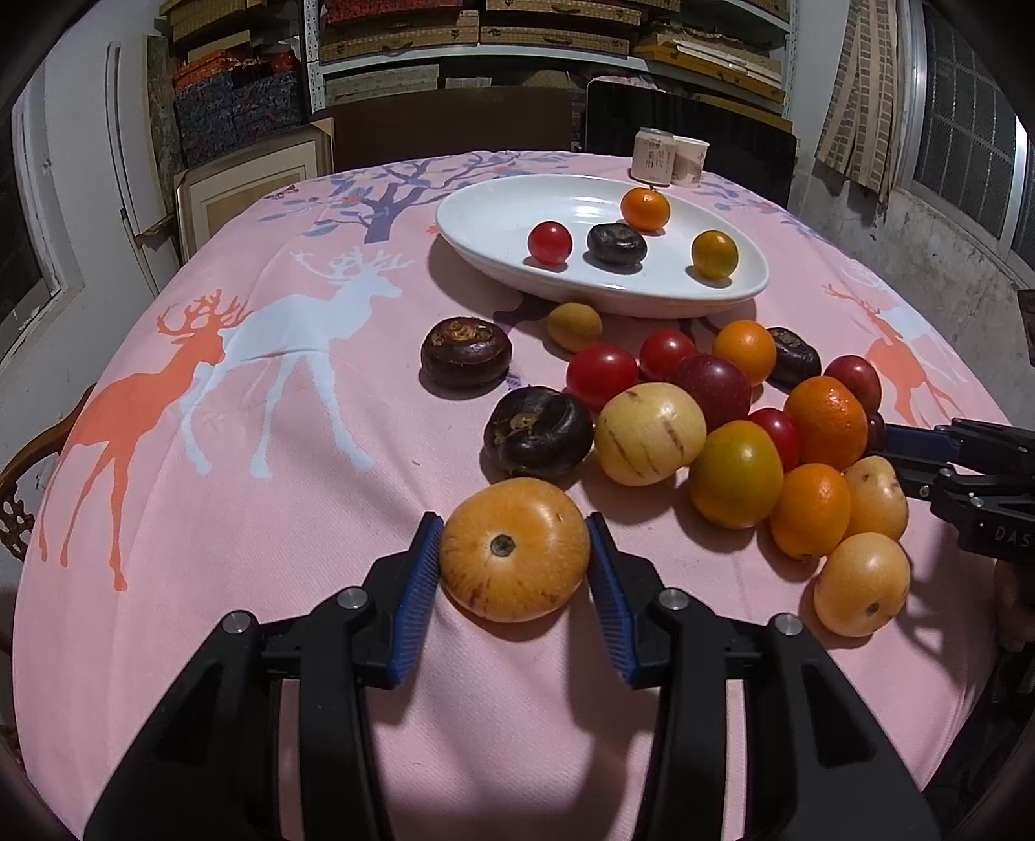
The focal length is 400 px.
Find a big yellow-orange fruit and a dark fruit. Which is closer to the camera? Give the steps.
Big yellow-orange fruit: at (515, 541), depth ≈ 10.5 cm
Dark fruit: at (537, 430), depth ≈ 13.8 cm
Comparison: 10.5 < 13.8
Answer: big yellow-orange fruit
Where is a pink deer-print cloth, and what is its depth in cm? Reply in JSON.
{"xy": [289, 453], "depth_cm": 14.3}
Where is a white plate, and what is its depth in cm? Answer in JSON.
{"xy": [486, 220], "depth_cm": 30.0}
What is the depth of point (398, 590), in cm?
8.3
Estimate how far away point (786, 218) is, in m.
0.44
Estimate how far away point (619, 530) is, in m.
0.14
